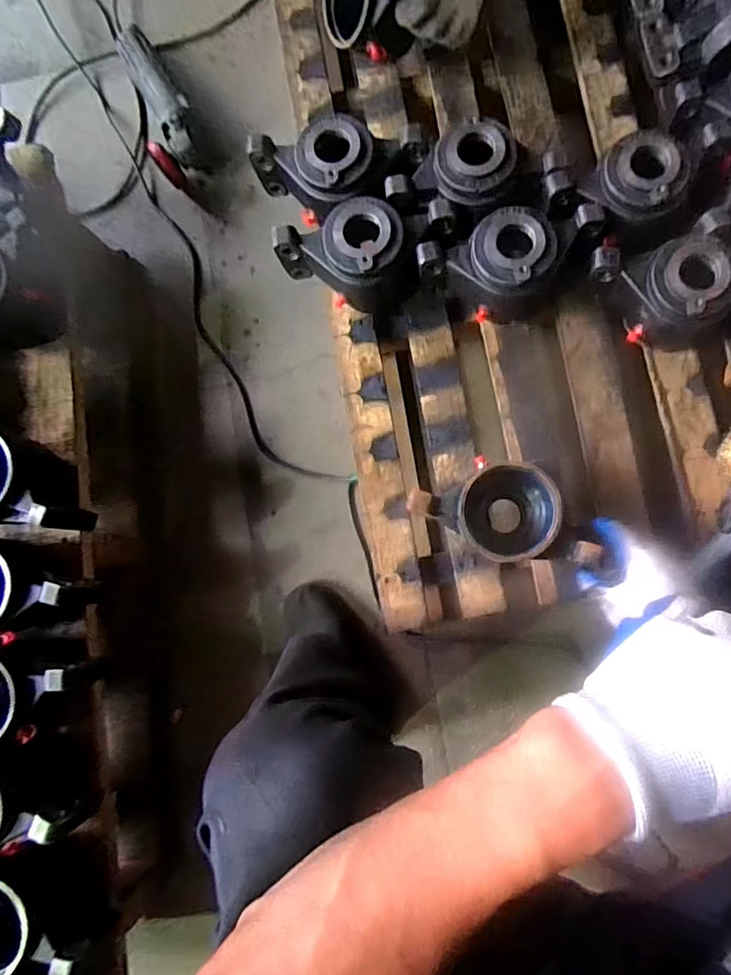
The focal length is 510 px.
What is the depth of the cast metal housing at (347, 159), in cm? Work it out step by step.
Endpoints: (269, 196), (423, 144)
Real size ~ 21.2 cm
Size in pixels = sqrt((423 - 269)**2 + (196 - 144)**2) = 163 px
Depth = focal length * real size / size in pixels = 510 * 21.2 / 163 = 66.3 cm
